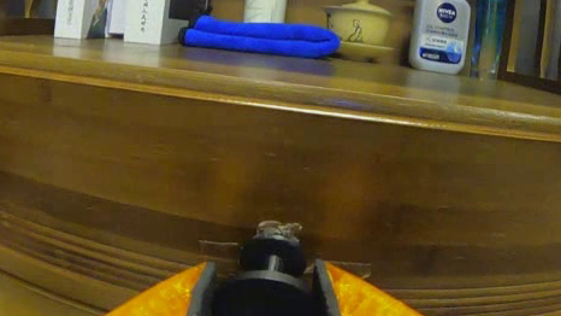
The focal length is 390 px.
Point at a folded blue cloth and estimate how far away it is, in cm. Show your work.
Location: (260, 39)
Endpoints: (186, 30), (340, 44)
Span in the image = √((340 − 186)² + (44 − 30)²) = 155 px
True span ≈ 13.3 cm
Depth = focal length × true span / span in the image = 390 × 13.3 / 155 = 33.5 cm
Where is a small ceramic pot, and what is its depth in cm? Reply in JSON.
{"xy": [359, 24], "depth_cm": 38.4}
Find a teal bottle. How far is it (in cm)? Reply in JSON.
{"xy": [490, 21], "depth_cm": 37.9}
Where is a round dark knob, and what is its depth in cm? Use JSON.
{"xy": [265, 292], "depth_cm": 11.9}
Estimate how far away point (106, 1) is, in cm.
32.2
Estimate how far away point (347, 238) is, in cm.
15.0
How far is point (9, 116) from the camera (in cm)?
15.5
